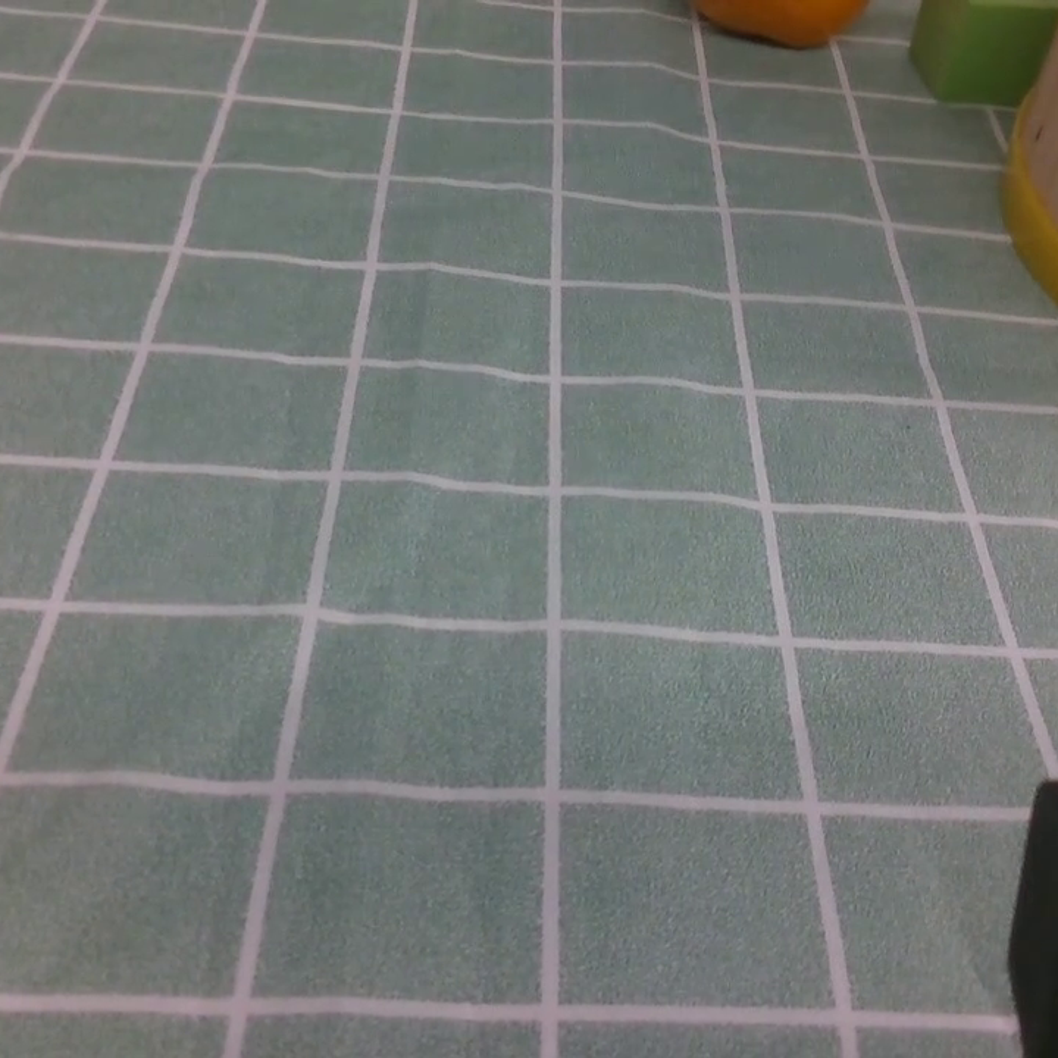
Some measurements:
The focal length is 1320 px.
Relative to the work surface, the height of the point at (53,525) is 0.0 inches.
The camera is 7.9 inches above the work surface.
